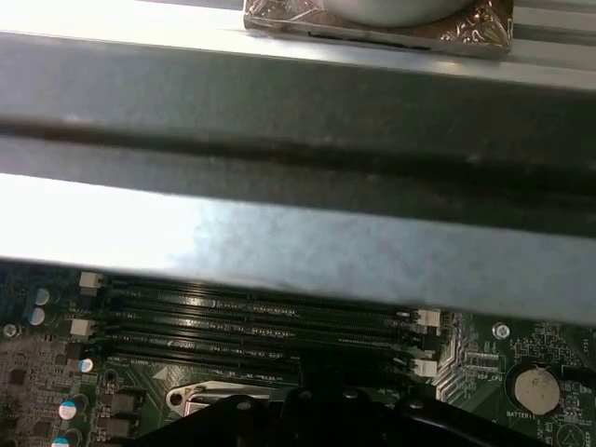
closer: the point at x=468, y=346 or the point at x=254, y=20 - The point at x=468, y=346
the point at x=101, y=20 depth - 9in
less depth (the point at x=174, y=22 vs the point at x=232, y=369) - The point at x=232, y=369
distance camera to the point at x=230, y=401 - 4in
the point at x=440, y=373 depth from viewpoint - 7in
